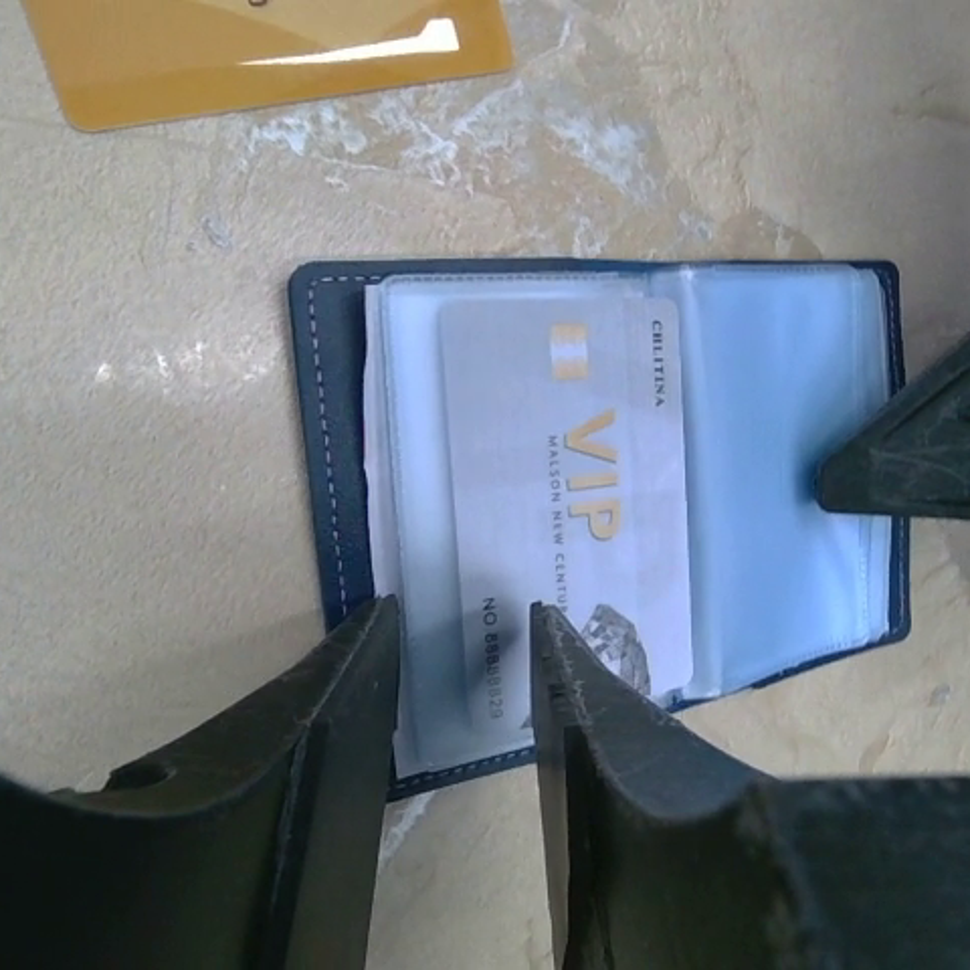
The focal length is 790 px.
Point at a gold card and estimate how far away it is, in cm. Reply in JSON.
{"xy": [130, 61], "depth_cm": 13.0}
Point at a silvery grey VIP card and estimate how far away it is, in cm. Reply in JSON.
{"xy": [564, 409], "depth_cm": 15.7}
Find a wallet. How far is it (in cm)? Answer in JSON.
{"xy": [789, 344], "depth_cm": 18.5}
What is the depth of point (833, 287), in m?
0.192
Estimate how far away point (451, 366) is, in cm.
14.7
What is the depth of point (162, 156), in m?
0.133
